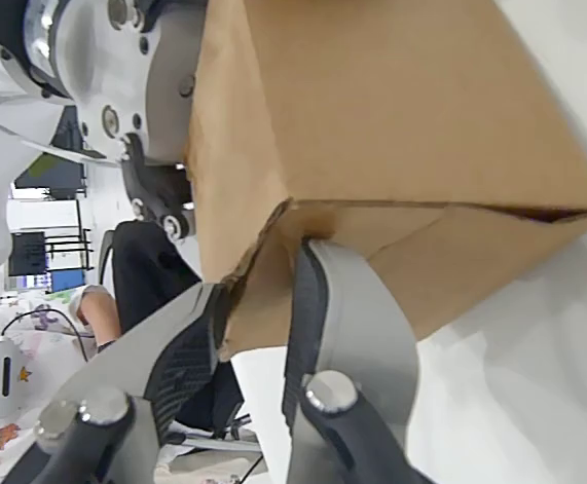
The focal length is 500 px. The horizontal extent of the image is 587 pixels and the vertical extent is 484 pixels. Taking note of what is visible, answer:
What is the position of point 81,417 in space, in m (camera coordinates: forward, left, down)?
(0.078, 0.036, 0.029)

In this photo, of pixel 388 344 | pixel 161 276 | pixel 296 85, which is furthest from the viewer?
pixel 161 276

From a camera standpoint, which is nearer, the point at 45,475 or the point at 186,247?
the point at 45,475

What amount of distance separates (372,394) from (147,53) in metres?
0.129

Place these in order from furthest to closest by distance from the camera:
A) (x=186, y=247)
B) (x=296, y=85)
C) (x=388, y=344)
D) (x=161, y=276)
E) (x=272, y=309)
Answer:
(x=161, y=276) > (x=186, y=247) > (x=272, y=309) > (x=296, y=85) > (x=388, y=344)

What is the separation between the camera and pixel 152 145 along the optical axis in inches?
6.81

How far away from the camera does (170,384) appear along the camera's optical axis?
9.5 cm

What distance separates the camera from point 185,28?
15.7cm

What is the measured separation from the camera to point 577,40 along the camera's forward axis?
129 millimetres

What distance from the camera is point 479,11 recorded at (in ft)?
0.473

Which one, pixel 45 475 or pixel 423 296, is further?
pixel 423 296

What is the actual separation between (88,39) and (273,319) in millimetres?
120

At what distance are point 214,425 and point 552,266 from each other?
85.1cm

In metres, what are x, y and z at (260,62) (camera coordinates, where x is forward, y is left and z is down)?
(0.110, 0.008, -0.040)

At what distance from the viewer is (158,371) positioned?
3.62 inches

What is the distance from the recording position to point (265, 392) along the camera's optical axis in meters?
0.372

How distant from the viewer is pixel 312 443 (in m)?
0.078

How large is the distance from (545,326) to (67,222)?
539.1 cm

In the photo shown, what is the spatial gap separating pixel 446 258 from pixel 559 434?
0.066 metres

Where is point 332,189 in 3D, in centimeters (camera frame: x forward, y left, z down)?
(10.0, -0.8, -1.1)

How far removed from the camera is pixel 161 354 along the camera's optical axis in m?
0.095

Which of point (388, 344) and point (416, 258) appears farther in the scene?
point (416, 258)

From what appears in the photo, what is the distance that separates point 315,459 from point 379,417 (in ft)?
0.042
